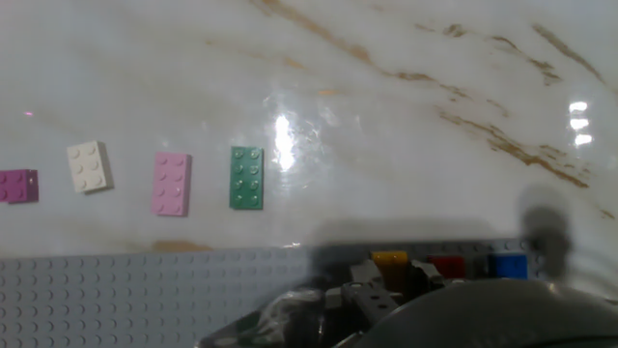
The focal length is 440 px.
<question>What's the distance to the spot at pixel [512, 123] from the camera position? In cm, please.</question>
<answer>23.8</answer>
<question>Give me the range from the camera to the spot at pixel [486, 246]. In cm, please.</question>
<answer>23.1</answer>
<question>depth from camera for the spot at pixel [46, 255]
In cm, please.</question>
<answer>22.8</answer>
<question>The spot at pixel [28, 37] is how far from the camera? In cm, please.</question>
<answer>23.4</answer>
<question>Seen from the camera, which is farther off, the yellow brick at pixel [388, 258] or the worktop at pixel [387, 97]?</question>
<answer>worktop</answer>
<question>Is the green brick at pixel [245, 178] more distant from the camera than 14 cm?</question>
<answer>yes</answer>
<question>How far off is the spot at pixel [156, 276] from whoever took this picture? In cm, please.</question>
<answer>22.6</answer>
